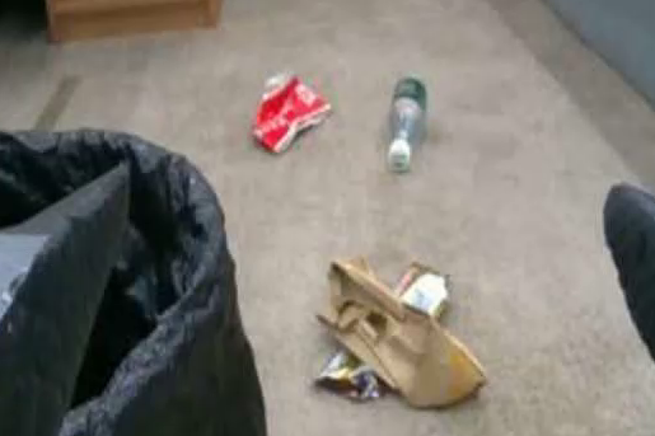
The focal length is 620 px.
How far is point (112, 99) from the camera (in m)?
1.231
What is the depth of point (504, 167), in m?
0.954
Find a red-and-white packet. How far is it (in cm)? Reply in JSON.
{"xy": [290, 109], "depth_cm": 109.2}
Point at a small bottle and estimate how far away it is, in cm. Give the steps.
Location: (408, 109)
Edge pixels: (402, 171), (412, 78)
Size in the image = √((412 − 402)² + (171 − 78)²) = 94 px
Actual size ≈ 14.3 cm
Depth = focal length × actual size ÷ size in the image = 620 × 14.3 ÷ 94 = 94.3 cm
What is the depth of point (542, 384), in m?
0.632
